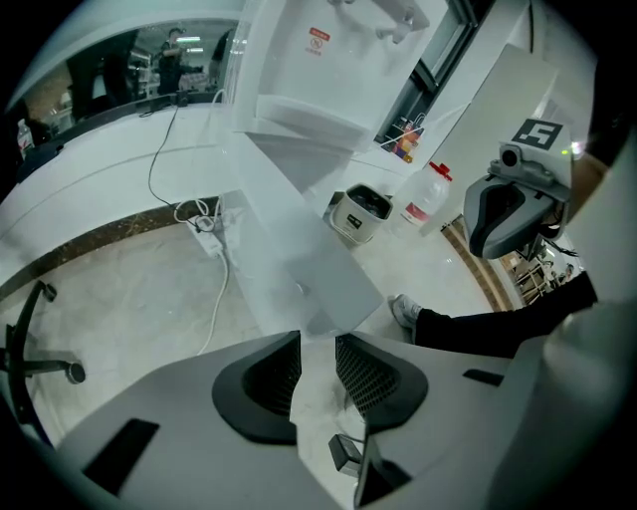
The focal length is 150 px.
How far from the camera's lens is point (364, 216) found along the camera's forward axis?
1.733 feet

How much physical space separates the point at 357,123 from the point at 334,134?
0.202 feet

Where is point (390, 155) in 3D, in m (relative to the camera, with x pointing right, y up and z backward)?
(0.472, 0.641, -0.813)

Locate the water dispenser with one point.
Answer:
(327, 71)

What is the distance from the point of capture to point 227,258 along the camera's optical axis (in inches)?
18.18

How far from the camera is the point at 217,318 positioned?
360mm

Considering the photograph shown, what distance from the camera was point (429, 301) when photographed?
710 mm

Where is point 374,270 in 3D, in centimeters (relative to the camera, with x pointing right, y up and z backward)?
(27.0, -7.2, -68.3)

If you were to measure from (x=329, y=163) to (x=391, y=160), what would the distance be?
0.711 metres

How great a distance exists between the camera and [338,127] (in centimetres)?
21.7

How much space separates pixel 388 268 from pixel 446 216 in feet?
2.624

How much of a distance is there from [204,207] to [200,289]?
0.300 meters

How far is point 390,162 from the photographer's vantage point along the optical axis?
0.816m

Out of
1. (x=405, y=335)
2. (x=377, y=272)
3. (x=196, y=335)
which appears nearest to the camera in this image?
(x=196, y=335)

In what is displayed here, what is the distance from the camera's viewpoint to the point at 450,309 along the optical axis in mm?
749

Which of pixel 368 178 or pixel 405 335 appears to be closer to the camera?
pixel 405 335

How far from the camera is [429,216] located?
76.6cm

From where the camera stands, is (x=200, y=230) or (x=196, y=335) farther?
(x=200, y=230)
